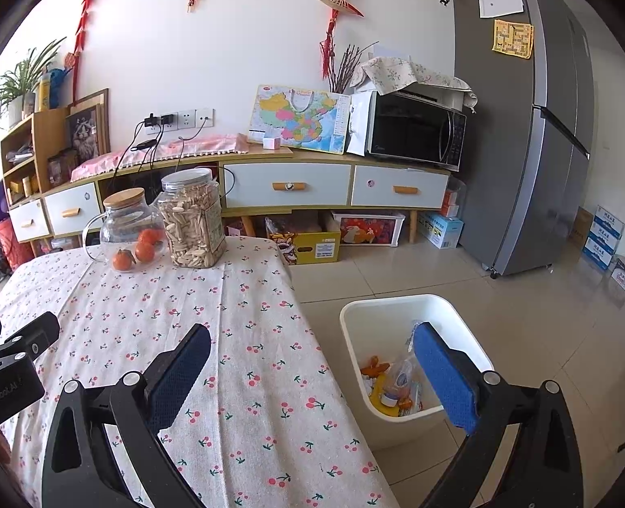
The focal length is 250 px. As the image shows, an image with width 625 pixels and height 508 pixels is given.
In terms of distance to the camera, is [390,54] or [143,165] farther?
[390,54]

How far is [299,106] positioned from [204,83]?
453 millimetres

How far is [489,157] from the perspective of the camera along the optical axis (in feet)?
2.917

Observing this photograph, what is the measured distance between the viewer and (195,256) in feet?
1.242

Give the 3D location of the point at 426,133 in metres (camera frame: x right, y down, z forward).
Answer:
(0.455, -0.481, 0.844)

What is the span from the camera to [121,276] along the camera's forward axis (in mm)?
347

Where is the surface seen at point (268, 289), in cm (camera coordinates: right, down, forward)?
(-6.6, 5.3, 36.8)

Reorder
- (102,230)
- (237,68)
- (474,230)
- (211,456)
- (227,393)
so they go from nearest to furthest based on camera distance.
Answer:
(211,456)
(227,393)
(102,230)
(237,68)
(474,230)

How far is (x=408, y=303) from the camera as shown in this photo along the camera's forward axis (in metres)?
0.435

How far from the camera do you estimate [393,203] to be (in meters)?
1.026

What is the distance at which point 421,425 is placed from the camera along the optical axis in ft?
0.912

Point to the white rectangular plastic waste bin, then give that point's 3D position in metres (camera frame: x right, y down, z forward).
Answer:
[451,323], at (0.258, 0.127, 0.402)

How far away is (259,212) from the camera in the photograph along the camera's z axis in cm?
93.2

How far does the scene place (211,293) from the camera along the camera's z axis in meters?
0.338

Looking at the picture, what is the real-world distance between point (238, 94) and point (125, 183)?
619mm

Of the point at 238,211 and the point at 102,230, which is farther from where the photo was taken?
the point at 238,211

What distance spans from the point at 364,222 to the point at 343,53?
2.648ft

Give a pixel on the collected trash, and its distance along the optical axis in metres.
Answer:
[391, 385], 0.438 metres

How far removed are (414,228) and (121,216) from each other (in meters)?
1.168
